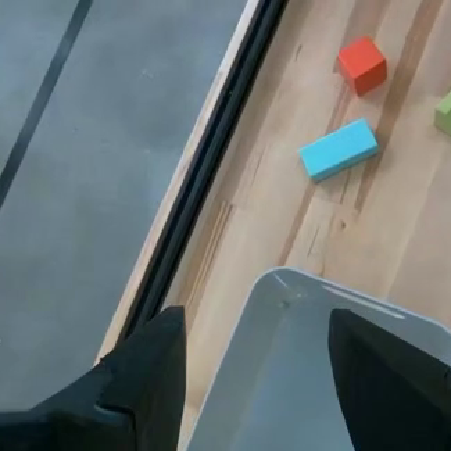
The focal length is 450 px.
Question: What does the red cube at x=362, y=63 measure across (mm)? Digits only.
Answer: 35

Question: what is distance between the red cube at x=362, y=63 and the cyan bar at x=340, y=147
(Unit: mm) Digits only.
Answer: 72

